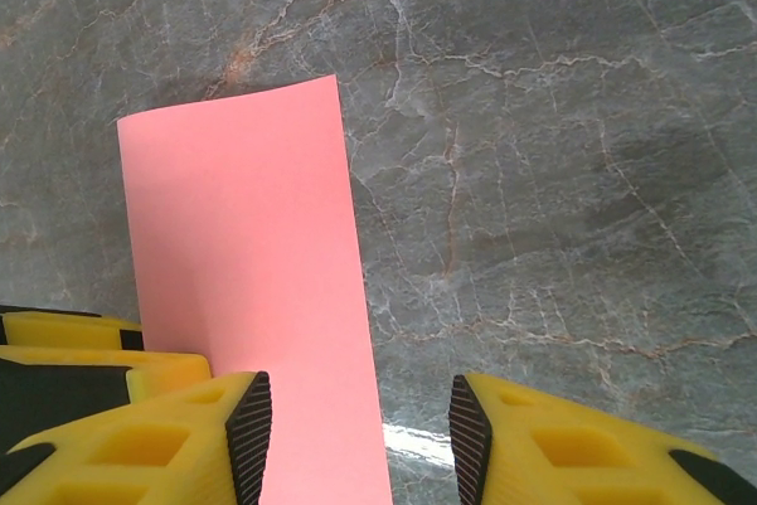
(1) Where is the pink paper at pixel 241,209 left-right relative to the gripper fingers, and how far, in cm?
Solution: Probably 4.1 cm to the left.
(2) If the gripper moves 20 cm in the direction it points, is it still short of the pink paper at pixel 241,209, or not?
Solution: No
